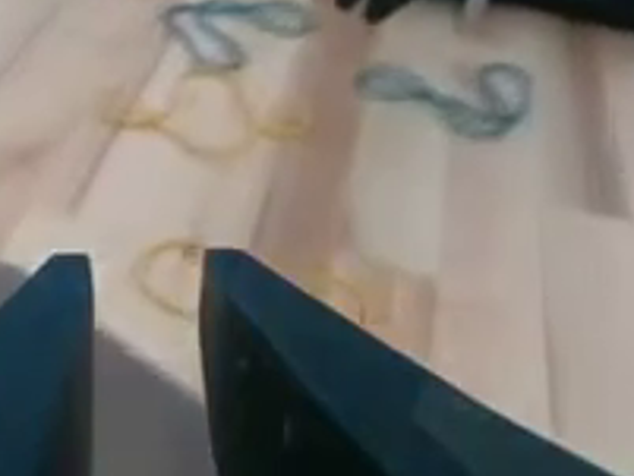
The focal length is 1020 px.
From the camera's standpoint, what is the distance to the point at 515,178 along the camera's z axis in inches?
21.54

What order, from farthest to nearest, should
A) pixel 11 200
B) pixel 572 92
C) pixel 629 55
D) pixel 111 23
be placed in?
1. pixel 629 55
2. pixel 572 92
3. pixel 111 23
4. pixel 11 200

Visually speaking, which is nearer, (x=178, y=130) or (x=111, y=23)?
(x=178, y=130)

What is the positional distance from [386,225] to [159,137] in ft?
0.379

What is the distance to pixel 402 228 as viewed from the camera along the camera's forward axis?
492 mm

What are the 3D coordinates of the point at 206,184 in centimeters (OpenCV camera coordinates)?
(-5.2, -2.5, 48.2)

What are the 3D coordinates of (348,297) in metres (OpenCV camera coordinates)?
(0.011, 0.024, 0.445)

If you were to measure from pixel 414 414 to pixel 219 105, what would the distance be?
1.556 feet

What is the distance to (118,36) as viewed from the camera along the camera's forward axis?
569 millimetres

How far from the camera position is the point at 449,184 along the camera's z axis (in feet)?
1.734

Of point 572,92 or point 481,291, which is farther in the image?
point 572,92

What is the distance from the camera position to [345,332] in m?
0.089

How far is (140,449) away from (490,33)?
45.0 cm

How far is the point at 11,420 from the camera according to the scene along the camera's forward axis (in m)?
0.068

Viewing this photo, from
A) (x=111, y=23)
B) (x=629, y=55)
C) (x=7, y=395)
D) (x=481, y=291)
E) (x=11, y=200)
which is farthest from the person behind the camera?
(x=629, y=55)

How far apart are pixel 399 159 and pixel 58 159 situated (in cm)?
17.2

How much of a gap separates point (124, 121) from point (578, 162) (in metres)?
0.236

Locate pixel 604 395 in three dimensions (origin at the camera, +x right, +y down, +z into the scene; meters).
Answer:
(0.106, 0.059, 0.439)

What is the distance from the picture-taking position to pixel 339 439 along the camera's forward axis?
2.84 inches

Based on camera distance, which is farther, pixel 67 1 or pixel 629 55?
pixel 629 55

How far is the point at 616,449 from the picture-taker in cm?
41.8

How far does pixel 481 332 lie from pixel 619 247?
0.348 ft

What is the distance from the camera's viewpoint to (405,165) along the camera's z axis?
0.532m
